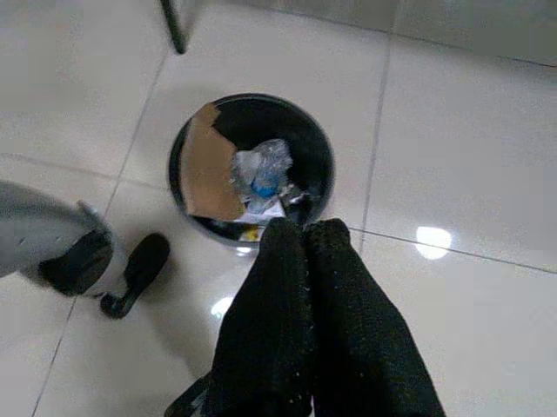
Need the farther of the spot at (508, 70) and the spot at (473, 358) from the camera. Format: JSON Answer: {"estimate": "spot at (508, 70)"}
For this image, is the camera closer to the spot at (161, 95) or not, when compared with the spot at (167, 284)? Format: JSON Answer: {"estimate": false}
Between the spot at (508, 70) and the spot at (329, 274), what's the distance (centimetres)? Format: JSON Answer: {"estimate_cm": 107.5}
